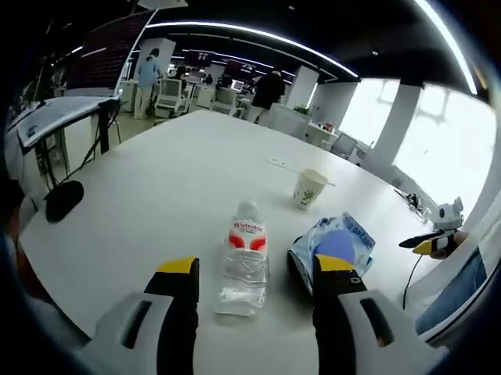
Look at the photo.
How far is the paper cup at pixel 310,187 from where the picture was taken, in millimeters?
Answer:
343 mm
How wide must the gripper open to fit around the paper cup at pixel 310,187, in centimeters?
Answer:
5.9 cm
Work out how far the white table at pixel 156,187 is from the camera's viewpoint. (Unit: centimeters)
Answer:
28.1 cm
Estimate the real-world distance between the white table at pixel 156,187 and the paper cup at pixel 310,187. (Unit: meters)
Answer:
0.316 m
